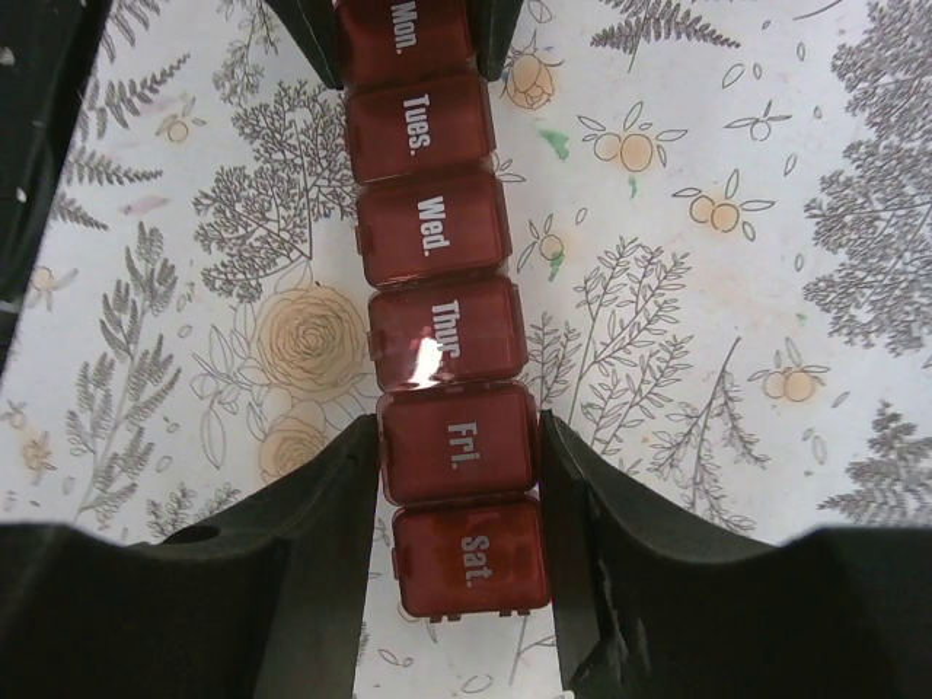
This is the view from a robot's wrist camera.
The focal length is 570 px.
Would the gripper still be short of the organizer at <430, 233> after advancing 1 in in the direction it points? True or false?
true
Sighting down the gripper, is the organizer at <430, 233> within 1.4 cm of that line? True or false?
false
